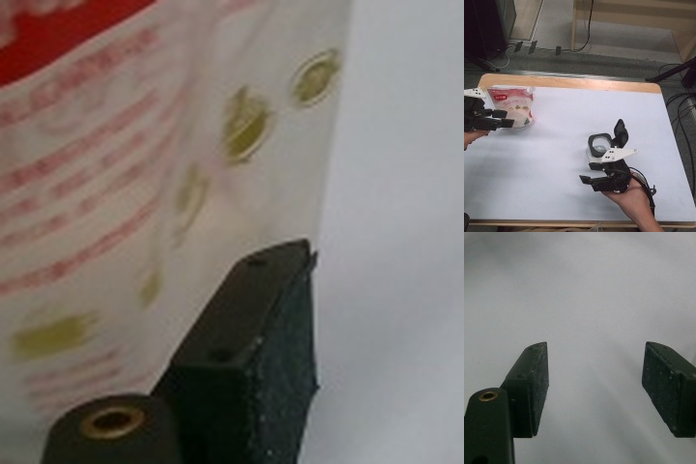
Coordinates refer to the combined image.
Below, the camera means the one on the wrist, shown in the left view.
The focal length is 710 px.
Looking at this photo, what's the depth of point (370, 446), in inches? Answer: About 9.0in
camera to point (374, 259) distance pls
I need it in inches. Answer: About 10.6in
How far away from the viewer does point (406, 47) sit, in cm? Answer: About 33.9cm
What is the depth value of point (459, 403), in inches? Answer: About 9.3in
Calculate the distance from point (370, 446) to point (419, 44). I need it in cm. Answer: About 20.4cm
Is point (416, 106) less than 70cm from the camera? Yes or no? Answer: Yes
